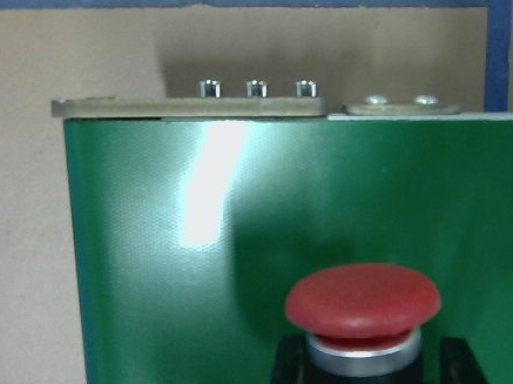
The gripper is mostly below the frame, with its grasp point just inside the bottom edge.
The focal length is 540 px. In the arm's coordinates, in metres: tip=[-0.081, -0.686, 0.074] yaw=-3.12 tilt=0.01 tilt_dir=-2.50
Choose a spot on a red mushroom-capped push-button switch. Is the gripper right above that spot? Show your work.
Red mushroom-capped push-button switch: at (364, 297)
Going straight down, the gripper lands at: (381, 367)
Error right in the image ~ -0.004 m
Error up in the image ~ 0.028 m
Image right, in the arm's axes = (cos(yaw), sin(yaw)) = (cos(-3.12), sin(-3.12)) = (-1.000, -0.022)
Image up, in the arm's axes = (-sin(yaw), cos(yaw)) = (0.022, -1.000)
Move = error right * image right + error up * image up = -0.004 * (-1.000, -0.022) + 0.028 * (0.022, -1.000) = (0.005, -0.028) m
Target = tip + move = (-0.081, -0.686) + (0.005, -0.028) = (-0.076, -0.714) m
Distance to move = sqrt(0.005**2 + (-0.028)**2) = 0.028 m
Lined up (within 0.02 m)? 0.028 >= 0.02, so no
